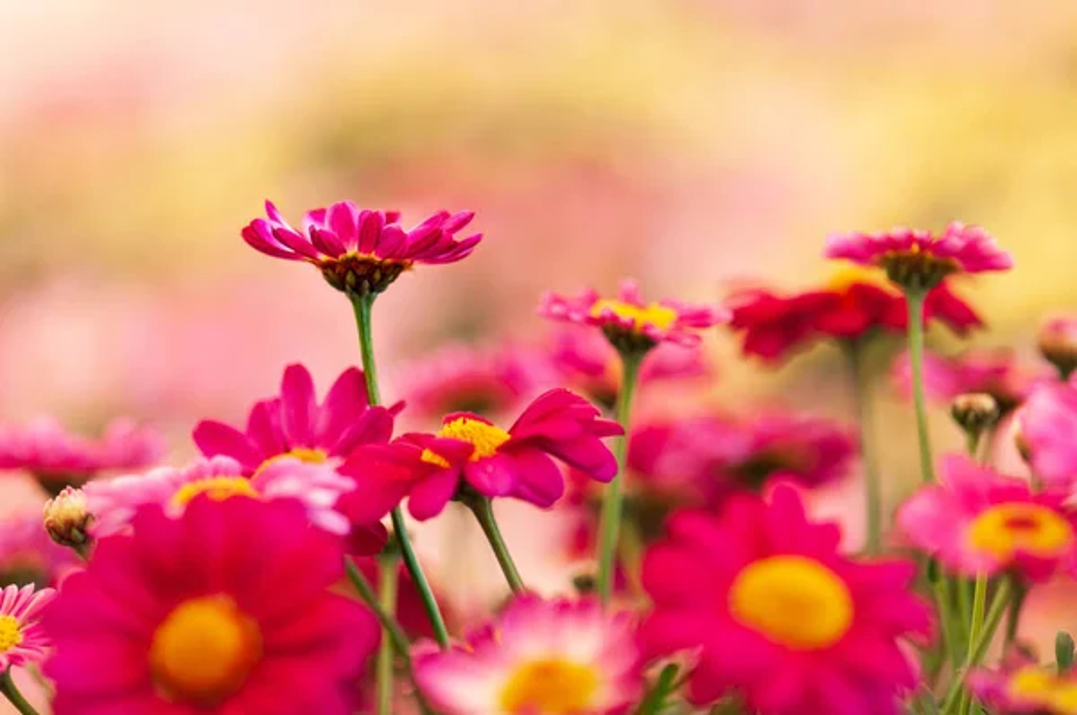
Input: Taking depth into account, what's the distance between the spot at pixel (341, 270) and the curved stem seen at (616, 484)?
Output: Approximately 2.2 inches.
Input: If I'm looking through this camera, how far away is the tall flower on stem seen at (632, 349)?
Output: It's 12.8 inches away.
Input: Tell me which of the curved stem seen at (616, 484) and the yellow pollen disc seen at (792, 602) sits nearer to the lens.
Output: The yellow pollen disc, by the look of it.
Input: What distance is the pink blurred flower seen at (485, 459) from the camera at?
Output: The pink blurred flower seen at (485, 459) sits about 10.5 inches away.
Input: Tell me the distance between the out-of-focus flower seen at (218, 489) and the pink blurred flower seen at (485, 459).
Output: My estimate is 1.5 inches.
